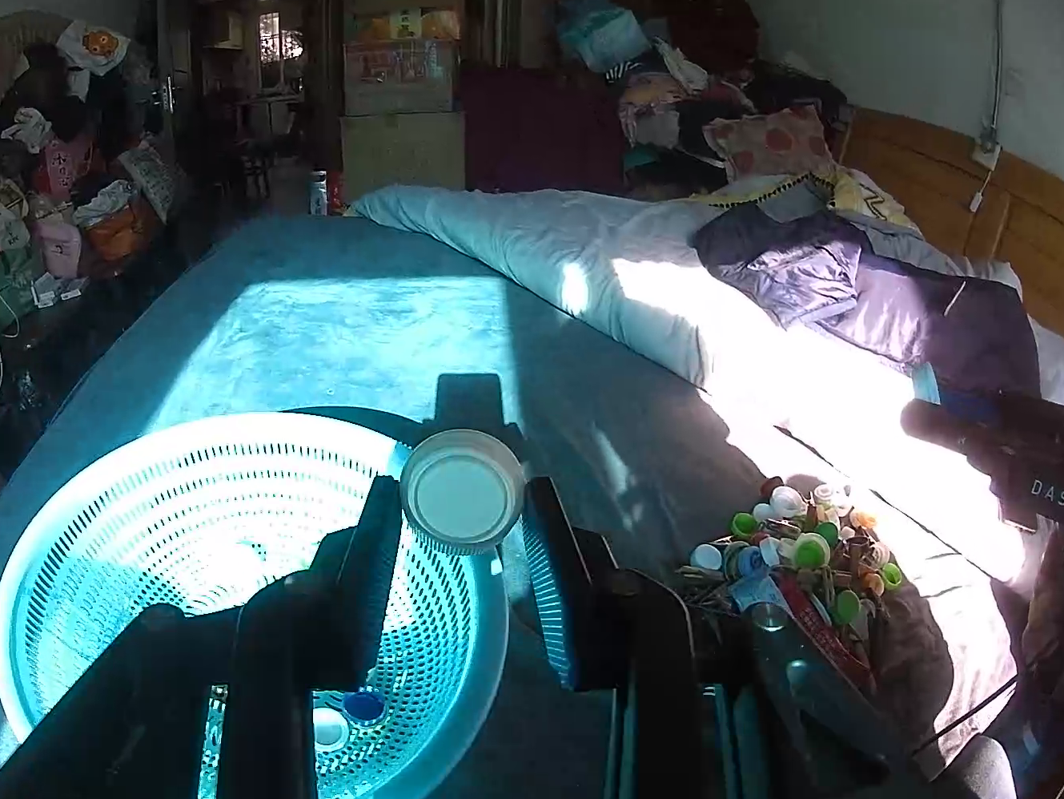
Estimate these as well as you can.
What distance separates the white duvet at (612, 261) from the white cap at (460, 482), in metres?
around 0.745 metres
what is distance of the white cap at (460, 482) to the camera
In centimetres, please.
around 11.9 centimetres
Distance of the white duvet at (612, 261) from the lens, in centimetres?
around 79.0 centimetres
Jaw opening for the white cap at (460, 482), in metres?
around 0.031 metres
